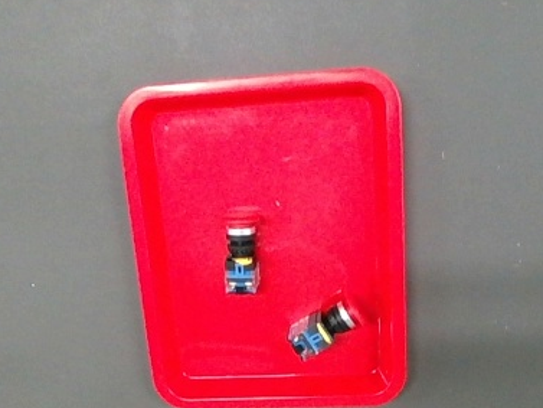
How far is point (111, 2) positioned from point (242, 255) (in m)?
0.27

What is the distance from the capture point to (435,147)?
54.2 cm

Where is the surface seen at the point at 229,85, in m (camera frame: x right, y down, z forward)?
(-0.039, -0.109, 0.539)

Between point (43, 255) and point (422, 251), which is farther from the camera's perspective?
point (43, 255)

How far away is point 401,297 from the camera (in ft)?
1.79

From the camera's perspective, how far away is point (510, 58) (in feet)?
1.72

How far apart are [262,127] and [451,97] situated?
7.10 inches

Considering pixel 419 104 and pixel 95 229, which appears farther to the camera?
pixel 95 229

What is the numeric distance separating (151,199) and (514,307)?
0.38 metres

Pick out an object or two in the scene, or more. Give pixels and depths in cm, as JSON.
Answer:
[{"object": "red tray", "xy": [185, 202], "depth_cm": 57.5}]

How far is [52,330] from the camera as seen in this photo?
612 millimetres

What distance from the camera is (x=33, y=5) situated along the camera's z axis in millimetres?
564

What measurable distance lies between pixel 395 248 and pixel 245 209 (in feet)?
0.51

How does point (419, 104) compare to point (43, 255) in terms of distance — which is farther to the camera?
point (43, 255)

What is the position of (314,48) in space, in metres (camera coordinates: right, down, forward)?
(0.041, -0.144, 0.542)

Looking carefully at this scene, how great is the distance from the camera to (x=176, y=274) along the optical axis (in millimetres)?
587

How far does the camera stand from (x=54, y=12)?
563 mm

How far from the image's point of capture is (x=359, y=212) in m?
0.56
